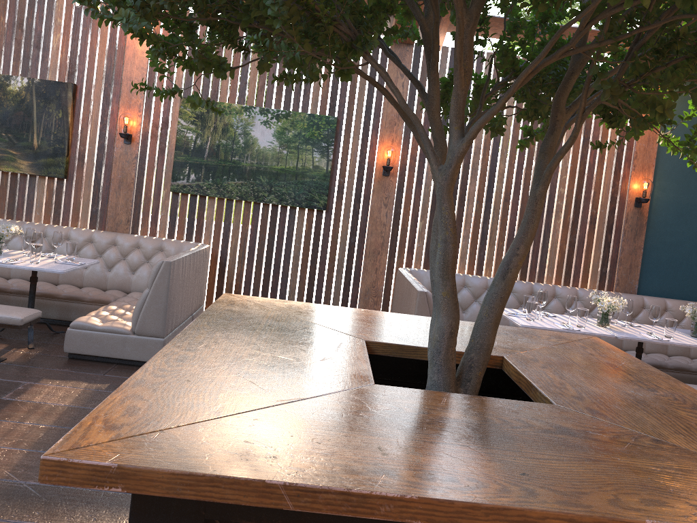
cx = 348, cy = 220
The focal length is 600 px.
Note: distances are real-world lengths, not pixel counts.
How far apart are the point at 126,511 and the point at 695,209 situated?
6.33m

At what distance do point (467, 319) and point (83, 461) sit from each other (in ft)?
17.9

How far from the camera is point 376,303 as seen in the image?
21.2 feet

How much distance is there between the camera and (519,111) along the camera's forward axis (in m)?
2.62

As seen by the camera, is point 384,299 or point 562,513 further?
point 384,299

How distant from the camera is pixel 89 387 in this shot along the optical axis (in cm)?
415

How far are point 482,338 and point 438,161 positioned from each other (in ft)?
1.92

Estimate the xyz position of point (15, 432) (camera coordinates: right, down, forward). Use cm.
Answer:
(-184, 117, 333)

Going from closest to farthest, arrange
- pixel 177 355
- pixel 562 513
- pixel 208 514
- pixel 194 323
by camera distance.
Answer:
1. pixel 562 513
2. pixel 208 514
3. pixel 177 355
4. pixel 194 323

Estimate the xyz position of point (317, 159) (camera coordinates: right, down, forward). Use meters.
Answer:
(-0.33, -0.65, 6.34)

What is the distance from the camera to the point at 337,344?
2083 millimetres

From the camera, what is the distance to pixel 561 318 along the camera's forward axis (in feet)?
17.7

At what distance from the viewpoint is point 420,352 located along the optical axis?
2.21 meters

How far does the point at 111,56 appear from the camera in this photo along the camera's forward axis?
20.7ft

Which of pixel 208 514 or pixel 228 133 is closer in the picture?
pixel 208 514

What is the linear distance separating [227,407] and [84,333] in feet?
12.3

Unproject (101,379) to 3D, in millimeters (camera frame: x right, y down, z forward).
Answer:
(-1775, 1139, 4322)

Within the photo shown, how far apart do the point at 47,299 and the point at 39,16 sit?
2.97 m

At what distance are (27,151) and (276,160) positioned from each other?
8.45ft

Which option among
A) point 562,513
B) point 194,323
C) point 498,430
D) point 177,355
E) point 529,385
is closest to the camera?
point 562,513

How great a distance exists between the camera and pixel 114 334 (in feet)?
15.3

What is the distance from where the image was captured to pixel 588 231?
21.4 ft

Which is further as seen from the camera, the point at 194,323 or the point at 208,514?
the point at 194,323
